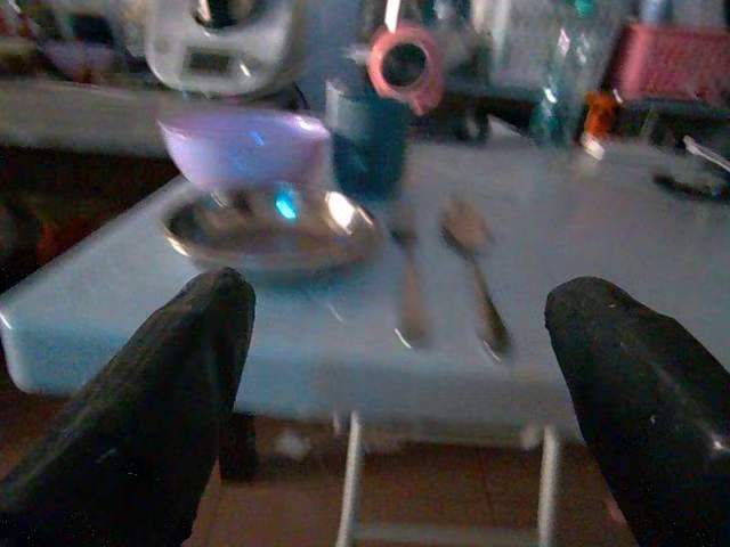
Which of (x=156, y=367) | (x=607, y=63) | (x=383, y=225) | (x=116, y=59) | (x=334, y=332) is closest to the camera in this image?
(x=156, y=367)

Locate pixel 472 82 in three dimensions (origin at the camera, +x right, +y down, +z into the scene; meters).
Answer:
(0.191, -0.338, 0.848)

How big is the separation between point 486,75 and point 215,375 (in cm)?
87.8

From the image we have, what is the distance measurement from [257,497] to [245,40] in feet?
2.86

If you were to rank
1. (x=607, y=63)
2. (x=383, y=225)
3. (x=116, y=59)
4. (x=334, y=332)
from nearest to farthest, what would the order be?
(x=334, y=332)
(x=383, y=225)
(x=607, y=63)
(x=116, y=59)

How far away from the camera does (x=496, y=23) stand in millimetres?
810

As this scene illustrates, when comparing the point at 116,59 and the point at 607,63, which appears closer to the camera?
the point at 607,63

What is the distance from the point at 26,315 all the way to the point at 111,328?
0.04 metres

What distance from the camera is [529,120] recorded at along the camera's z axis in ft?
2.92

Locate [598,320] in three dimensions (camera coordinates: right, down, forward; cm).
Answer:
(4.0, 0.9, 8.2)

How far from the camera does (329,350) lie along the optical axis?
0.23 metres

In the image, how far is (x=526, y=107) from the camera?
872 millimetres

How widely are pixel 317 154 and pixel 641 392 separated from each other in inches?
13.28

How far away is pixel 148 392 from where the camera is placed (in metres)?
0.06

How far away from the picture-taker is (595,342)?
8.1 centimetres

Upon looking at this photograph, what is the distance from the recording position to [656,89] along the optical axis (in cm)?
79.0

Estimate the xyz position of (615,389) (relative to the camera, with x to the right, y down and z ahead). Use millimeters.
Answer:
(40, 20, 75)

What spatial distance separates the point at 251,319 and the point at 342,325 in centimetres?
15.5

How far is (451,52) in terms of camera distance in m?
0.80

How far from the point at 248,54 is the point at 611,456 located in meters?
0.95

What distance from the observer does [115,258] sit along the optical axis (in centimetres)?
30.0

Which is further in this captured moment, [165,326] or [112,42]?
[112,42]

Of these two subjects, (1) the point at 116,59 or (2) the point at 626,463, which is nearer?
(2) the point at 626,463
